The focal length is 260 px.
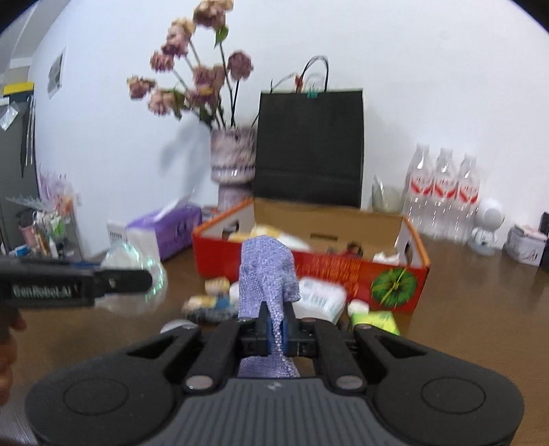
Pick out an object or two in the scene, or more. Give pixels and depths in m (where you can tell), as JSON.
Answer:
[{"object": "box", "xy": [343, 271], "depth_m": 0.308}, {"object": "white container", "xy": [319, 296], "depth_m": 0.275}, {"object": "green tissue pack", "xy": [375, 320]}, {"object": "purple woven pouch", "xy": [268, 274]}]

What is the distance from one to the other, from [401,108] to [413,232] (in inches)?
14.11

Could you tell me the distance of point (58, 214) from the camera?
4.244 feet

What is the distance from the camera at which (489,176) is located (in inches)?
18.47

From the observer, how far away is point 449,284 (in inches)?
14.33

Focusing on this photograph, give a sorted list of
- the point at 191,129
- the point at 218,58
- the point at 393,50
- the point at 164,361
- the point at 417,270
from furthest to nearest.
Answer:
the point at 191,129 > the point at 218,58 > the point at 393,50 > the point at 417,270 > the point at 164,361

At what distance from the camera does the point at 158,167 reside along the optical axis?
0.903 m

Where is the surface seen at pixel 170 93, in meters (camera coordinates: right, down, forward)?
(-0.268, -0.393, 0.526)

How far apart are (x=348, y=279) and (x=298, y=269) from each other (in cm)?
6.5

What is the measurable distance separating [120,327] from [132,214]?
0.966m

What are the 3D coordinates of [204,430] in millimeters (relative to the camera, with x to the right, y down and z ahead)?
(-14, 36, 39)

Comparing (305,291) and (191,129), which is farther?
(191,129)

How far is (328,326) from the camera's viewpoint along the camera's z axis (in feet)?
0.309

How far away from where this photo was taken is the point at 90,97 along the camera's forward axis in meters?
0.957

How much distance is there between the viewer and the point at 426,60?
1.406ft

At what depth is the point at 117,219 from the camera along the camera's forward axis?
45.26 inches

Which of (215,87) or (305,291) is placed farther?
(215,87)

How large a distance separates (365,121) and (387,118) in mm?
58
